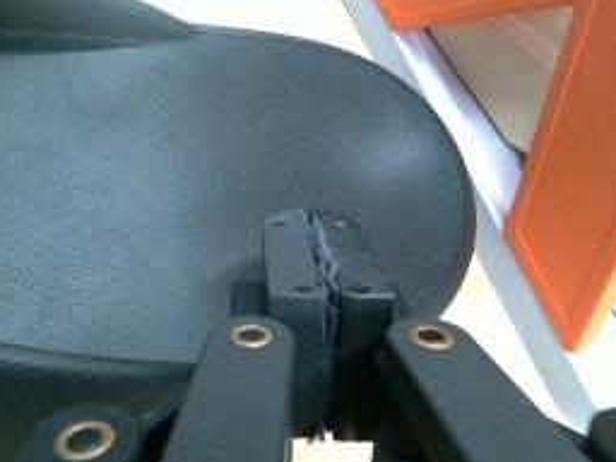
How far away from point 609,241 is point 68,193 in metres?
0.12

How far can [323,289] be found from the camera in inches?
3.27

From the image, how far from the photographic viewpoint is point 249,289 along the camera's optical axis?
9.4 centimetres

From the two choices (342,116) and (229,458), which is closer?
(229,458)

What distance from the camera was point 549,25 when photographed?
0.14 meters

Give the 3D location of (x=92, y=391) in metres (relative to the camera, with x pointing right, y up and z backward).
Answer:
(-0.029, -0.021, -0.066)

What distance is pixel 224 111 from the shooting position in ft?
0.42

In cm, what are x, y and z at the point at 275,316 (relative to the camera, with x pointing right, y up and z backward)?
(-0.5, -1.3, -7.9)

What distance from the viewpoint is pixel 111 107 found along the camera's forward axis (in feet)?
0.36

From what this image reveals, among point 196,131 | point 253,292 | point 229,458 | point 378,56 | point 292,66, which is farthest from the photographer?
point 378,56

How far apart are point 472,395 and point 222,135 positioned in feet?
0.28

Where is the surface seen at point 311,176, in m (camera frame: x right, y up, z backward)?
(0.000, 0.013, -0.127)

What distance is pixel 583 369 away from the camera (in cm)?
14.5

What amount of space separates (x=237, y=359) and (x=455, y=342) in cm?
3.0

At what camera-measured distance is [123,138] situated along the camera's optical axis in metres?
0.11

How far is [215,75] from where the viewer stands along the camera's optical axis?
0.429ft

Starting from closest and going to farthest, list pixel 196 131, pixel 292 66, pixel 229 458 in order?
pixel 229 458 → pixel 196 131 → pixel 292 66

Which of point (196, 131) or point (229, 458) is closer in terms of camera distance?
point (229, 458)

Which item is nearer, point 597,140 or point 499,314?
point 597,140

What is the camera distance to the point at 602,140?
4.82 inches

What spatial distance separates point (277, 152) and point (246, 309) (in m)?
0.05

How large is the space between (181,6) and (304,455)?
0.442 ft

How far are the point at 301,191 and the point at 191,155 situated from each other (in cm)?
2.7
